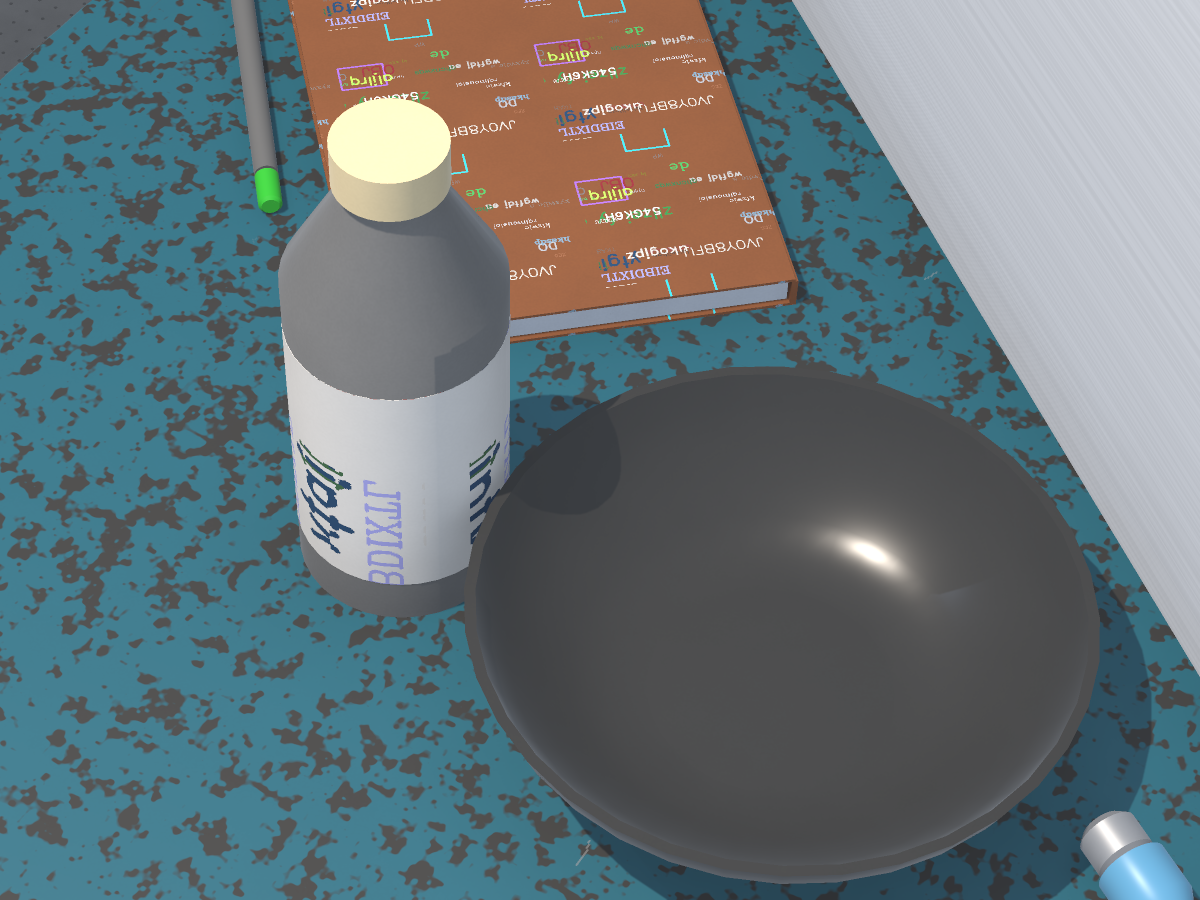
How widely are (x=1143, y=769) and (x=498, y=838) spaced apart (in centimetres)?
17.4

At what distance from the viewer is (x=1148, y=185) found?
2.415ft

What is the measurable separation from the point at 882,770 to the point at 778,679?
1.56 inches

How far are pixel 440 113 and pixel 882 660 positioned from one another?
243 mm

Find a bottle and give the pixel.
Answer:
(395, 366)

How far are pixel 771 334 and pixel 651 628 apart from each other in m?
0.121

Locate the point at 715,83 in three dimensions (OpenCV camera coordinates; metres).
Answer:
(0.037, -0.118, 0.913)

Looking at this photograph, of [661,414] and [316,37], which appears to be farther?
[316,37]

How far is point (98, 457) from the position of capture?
2.688ft

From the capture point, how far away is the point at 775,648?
77.7 cm

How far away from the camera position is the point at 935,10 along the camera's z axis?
84.2cm

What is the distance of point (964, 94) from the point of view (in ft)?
2.745

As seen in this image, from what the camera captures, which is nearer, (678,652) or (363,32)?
(678,652)

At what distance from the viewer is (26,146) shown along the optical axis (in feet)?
2.958

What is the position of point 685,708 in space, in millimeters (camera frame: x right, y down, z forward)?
(23, 70, 763)

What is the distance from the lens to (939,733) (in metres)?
0.758

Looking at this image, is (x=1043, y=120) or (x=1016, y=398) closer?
(x=1043, y=120)

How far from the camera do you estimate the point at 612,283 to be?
854 mm
